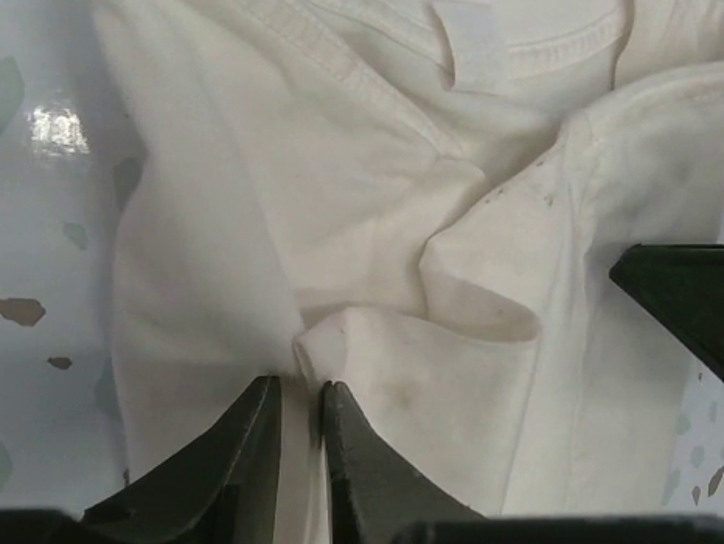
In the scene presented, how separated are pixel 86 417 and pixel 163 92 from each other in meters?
0.080

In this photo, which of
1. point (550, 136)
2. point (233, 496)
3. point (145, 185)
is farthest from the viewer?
point (550, 136)

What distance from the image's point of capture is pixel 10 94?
0.124 metres

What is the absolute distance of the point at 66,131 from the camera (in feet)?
0.430

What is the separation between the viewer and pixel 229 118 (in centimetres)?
13.9

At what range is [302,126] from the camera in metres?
0.150

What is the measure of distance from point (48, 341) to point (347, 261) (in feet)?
0.249

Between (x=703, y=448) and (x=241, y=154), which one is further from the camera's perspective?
(x=703, y=448)

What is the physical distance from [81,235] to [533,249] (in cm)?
12.9

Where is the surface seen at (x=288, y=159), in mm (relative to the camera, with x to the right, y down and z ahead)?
(-18, -28, 149)

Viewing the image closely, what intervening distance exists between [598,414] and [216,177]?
191 mm

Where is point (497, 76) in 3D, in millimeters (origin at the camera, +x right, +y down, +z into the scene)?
(41, -58, 185)

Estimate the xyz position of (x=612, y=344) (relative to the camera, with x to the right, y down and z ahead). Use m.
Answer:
(0.099, 0.029, 0.241)

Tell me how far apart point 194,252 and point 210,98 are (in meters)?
0.034

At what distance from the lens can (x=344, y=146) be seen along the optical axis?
0.158m

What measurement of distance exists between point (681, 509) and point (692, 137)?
0.207 meters

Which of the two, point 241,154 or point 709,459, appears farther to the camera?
point 709,459

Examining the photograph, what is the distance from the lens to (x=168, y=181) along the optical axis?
5.11 inches

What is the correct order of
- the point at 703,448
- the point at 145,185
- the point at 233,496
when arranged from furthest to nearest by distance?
the point at 703,448
the point at 145,185
the point at 233,496

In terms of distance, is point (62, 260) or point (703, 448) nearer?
point (62, 260)

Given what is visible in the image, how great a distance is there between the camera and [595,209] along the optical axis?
215 mm

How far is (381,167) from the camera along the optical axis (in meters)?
0.165

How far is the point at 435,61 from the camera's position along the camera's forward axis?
172 millimetres
